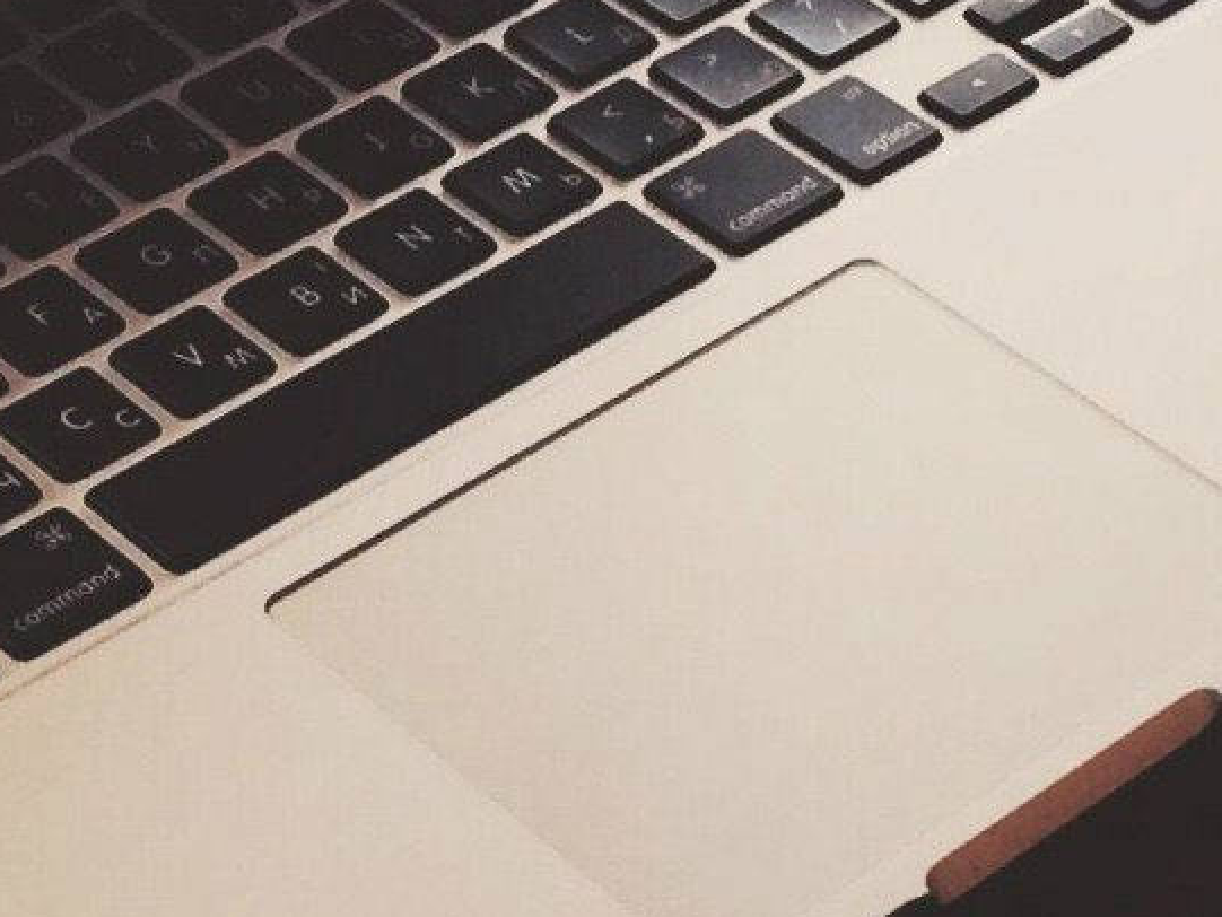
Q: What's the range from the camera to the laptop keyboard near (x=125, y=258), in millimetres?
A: 619
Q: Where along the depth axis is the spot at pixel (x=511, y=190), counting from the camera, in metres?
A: 0.624
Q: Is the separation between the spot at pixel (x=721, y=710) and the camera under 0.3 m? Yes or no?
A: no
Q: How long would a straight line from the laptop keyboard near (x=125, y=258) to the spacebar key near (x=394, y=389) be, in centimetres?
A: 4.3
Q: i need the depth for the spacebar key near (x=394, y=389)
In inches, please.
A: 23.5
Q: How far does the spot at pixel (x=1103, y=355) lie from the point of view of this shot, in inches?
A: 23.2
